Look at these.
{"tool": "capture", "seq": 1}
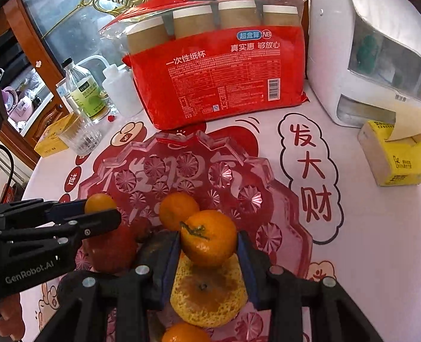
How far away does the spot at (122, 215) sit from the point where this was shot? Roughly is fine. Estimated at 21 cm.
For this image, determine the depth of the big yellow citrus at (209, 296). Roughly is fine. That's 10 cm.
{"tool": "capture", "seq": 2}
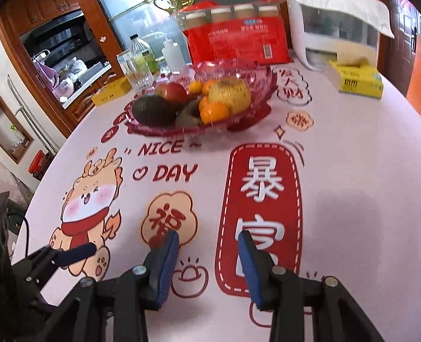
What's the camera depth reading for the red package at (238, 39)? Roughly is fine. Close to 39 cm.
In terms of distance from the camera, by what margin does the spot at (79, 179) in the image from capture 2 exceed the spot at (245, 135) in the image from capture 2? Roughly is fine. That's about 6 cm.
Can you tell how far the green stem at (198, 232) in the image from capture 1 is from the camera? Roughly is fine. The green stem at (198, 232) in the image from capture 1 sits about 11 cm away.
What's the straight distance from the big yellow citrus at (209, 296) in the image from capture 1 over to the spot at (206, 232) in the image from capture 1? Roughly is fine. They're about 5 cm apart.
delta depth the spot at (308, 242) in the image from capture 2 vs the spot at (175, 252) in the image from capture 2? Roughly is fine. Approximately 7 cm.
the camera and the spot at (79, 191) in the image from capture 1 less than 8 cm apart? Nope.
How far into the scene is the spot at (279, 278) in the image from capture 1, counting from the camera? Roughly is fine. That's 7 cm.
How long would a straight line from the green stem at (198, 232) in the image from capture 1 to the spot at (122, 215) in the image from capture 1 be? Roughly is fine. ~15 cm
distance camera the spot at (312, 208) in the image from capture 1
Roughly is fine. Roughly 20 cm.
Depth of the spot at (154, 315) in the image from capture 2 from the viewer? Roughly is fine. Looks like 15 cm.
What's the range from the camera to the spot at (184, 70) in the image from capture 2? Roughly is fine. The camera is 38 cm from the spot at (184, 70) in the image from capture 2.
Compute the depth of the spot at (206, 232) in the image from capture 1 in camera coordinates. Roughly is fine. It's 11 cm away.
